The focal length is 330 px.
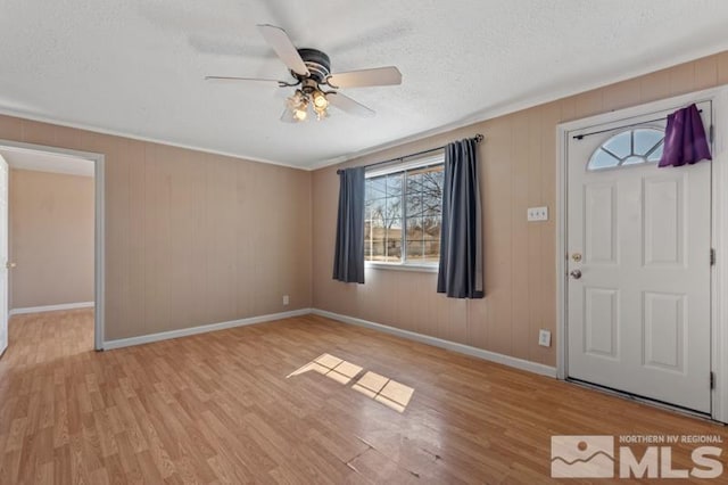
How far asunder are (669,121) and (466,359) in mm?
2509

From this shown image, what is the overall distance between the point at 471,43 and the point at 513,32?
243 millimetres

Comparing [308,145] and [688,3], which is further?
[308,145]

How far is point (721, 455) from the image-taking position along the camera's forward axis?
71.7 inches

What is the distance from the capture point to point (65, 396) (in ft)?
8.27

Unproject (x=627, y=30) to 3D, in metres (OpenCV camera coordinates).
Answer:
(1.57, -1.26, 1.97)

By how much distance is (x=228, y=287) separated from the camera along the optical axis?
4637 millimetres

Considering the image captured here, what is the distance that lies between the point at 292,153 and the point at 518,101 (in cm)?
291

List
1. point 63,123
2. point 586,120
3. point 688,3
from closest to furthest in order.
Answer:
point 688,3
point 586,120
point 63,123

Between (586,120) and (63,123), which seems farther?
(63,123)

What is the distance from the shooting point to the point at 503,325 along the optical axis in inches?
125

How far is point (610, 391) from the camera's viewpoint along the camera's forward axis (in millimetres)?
2566

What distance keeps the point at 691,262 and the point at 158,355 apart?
15.3 feet

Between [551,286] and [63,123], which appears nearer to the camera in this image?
[551,286]

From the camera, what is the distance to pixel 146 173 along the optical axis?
3.97m

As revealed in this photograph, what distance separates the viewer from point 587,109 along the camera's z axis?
269 centimetres

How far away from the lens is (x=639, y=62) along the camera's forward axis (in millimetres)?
2311

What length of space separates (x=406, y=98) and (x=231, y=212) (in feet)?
9.81

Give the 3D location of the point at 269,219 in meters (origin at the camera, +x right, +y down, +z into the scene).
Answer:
(-1.46, -0.36, 5.06)

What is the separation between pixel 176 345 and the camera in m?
3.82

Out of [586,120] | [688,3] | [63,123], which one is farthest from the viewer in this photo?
[63,123]

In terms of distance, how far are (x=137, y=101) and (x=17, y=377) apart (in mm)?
2617

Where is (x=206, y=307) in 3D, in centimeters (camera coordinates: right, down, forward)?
(-212, 88, 444)
